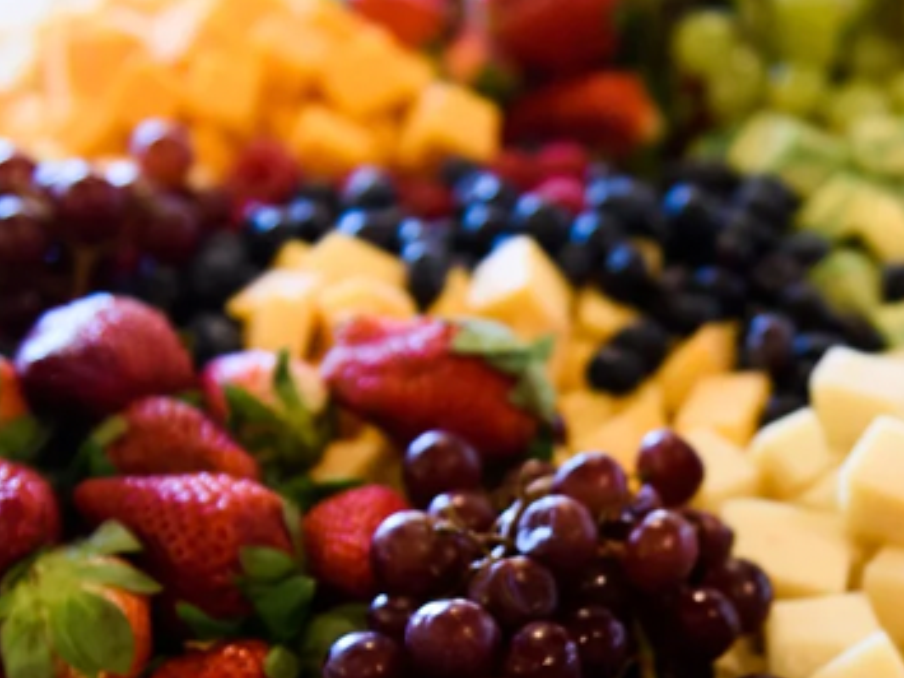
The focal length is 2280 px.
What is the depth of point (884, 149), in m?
0.498
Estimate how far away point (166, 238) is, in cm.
43.0
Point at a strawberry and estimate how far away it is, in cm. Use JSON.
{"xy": [444, 381], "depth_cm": 39.1}
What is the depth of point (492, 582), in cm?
34.6
